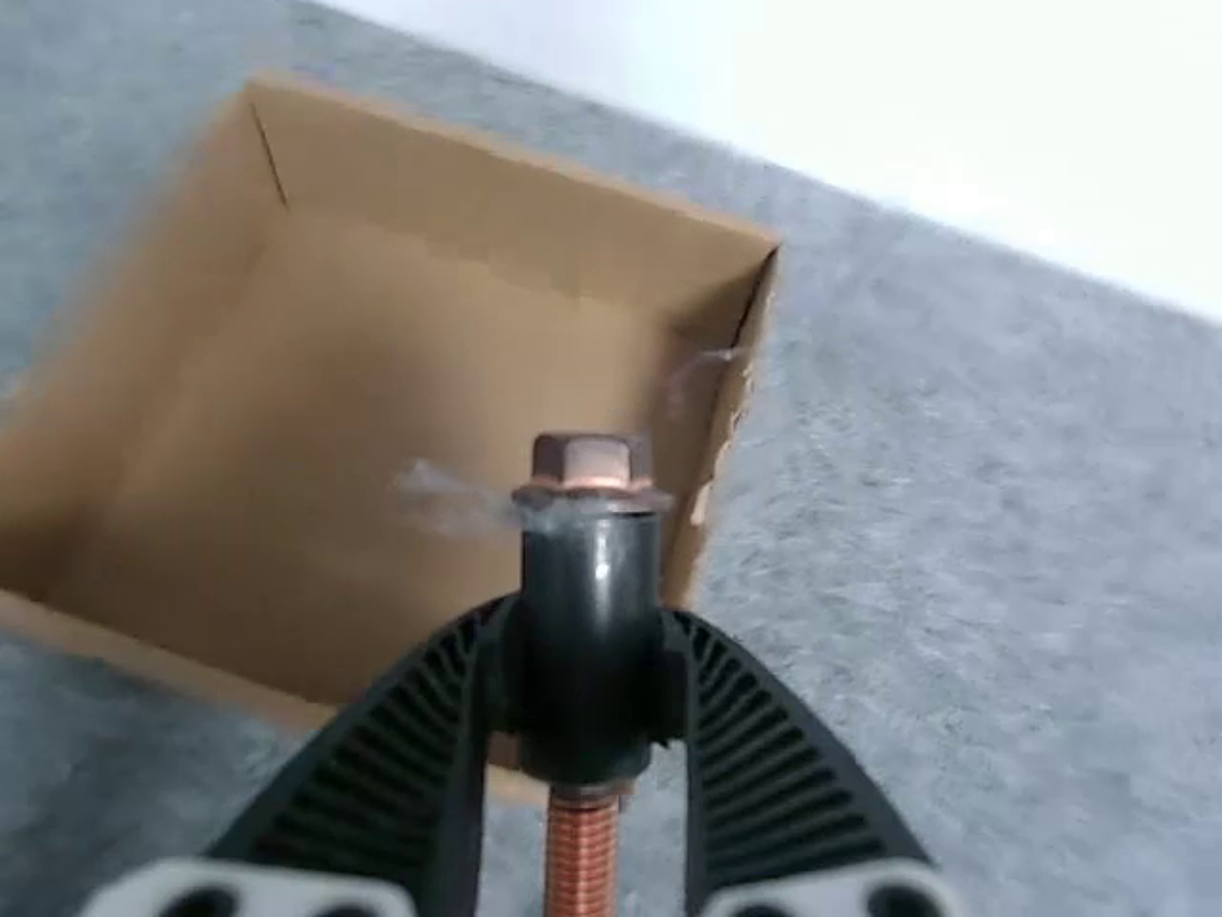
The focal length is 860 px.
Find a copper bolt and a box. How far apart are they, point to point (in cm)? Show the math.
Copper bolt: pixel (583, 822), depth: about 11.9 cm
Box: pixel (363, 291), depth: about 28.0 cm
Difference across the image: about 13.2 cm
Depth difference = 28.0 - 11.9 = 16.1 cm
Total distance = sqrt(difference across the image^2 + depth difference^2) = sqrt(13.2^2 + 16.1^2) = 20.8 cm
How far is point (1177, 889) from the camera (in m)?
0.229
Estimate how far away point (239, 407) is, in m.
0.255
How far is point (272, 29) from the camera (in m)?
0.327
